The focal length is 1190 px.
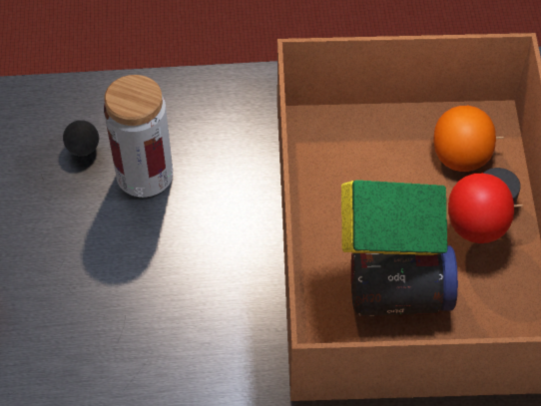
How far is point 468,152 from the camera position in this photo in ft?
4.44

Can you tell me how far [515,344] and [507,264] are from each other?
0.20m

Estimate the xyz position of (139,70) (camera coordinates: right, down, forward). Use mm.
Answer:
(-166, -168, 1501)

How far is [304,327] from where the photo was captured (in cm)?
129.1

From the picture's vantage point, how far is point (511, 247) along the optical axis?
134.9 cm

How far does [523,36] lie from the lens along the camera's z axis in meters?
1.37

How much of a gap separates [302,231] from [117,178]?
226 mm

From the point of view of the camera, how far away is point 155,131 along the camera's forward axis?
1295mm

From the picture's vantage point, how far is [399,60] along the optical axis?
1.40m

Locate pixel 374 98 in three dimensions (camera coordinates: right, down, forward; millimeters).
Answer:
(128, -129, 1458)

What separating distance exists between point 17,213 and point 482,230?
20.98 inches

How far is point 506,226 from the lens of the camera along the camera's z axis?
1280mm

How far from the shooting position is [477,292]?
1.32 metres

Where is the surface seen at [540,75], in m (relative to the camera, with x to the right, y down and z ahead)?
(0.306, -0.145, 1.340)

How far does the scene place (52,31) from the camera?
2.70m
